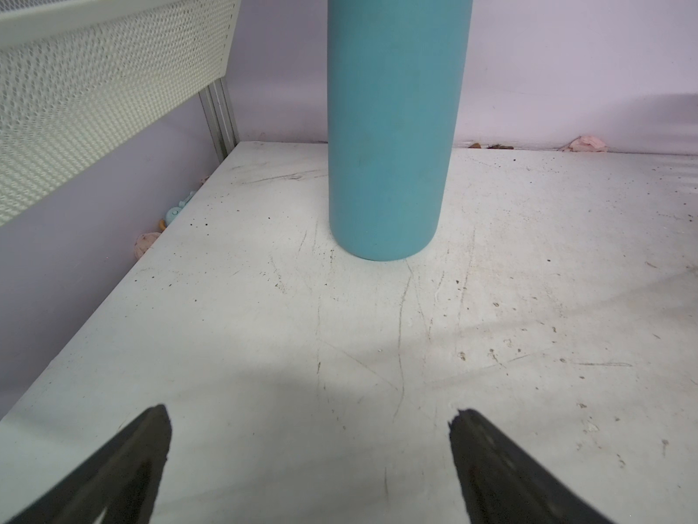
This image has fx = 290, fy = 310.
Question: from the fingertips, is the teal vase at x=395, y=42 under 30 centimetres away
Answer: yep

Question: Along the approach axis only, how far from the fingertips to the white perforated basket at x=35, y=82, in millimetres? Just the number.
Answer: 54

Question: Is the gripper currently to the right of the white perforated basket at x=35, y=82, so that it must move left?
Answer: yep

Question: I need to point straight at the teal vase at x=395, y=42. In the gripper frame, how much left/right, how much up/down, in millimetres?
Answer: right: 43, up: 113

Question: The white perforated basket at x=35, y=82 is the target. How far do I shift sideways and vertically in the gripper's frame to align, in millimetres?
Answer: left: 96, up: 93

